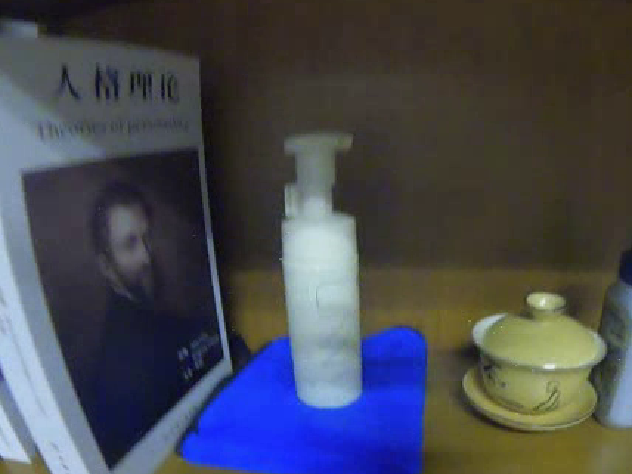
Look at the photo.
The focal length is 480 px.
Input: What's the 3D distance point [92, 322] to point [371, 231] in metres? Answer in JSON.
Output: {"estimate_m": 0.215}
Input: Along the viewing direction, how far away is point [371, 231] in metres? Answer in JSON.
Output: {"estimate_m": 0.359}
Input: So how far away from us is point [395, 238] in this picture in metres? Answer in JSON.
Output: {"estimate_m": 0.359}
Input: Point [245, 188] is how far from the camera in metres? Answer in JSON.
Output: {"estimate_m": 0.362}
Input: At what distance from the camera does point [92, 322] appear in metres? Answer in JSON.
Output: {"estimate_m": 0.207}
